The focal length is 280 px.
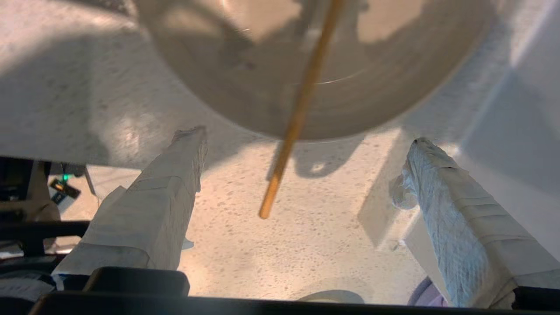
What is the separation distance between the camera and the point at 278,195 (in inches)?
9.41

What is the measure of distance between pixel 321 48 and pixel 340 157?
90 millimetres

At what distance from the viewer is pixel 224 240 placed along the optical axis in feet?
0.83

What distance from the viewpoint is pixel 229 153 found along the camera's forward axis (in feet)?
0.69

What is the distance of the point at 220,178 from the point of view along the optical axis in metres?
0.22

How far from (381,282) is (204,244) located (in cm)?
20.8

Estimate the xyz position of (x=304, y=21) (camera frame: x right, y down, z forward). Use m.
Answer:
(0.014, -0.082, 0.168)

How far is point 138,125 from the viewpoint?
0.606ft

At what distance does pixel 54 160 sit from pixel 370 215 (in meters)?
0.24

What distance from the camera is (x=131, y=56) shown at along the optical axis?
0.532ft

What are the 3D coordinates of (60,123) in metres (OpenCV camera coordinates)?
(-0.136, -0.022, 0.172)

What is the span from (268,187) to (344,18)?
13.4cm

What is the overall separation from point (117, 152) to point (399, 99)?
7.52 inches

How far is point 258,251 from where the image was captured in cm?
26.8

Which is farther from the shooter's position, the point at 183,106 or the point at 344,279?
the point at 344,279

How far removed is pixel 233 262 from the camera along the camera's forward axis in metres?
0.27

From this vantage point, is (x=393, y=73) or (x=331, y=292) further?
(x=331, y=292)

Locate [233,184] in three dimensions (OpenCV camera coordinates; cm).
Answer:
(-3.8, 2.1, 22.5)

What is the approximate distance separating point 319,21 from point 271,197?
0.14 m

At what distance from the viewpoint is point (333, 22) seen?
172 millimetres

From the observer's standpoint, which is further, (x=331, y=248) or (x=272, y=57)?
(x=331, y=248)
